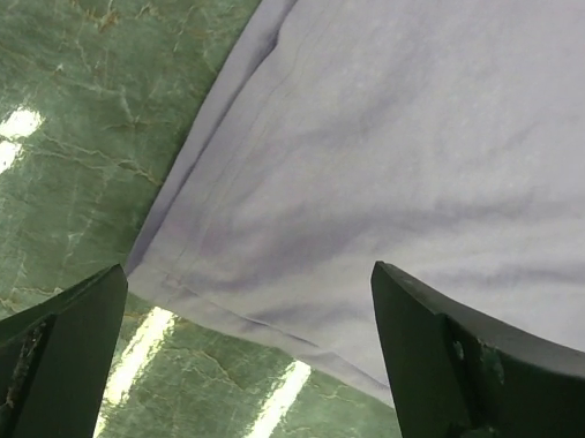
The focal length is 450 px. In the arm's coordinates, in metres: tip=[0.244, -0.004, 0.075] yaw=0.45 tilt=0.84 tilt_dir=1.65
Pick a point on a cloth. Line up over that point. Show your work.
Cloth: at (409, 112)
Spot straight below the gripper: (194, 245)
Error right in the image ≈ 0.119 m
Error up in the image ≈ 0.066 m
Image right, in the arm's axes = (cos(yaw), sin(yaw)) = (cos(0.45), sin(0.45)) = (0.900, 0.435)
Image up, in the arm's axes = (-sin(yaw), cos(yaw)) = (-0.435, 0.900)
Move = error right · image right + error up · image up = 0.119 · (0.900, 0.435) + 0.066 · (-0.435, 0.900) = (0.078, 0.111) m
Goal = tip + move = (0.244, -0.004) + (0.078, 0.111) = (0.322, 0.107) m
Length of the move = √(0.078² + 0.111²) = 0.136 m
Lined up before moving (within 0.02 m)? 0.136 ≥ 0.02, so no
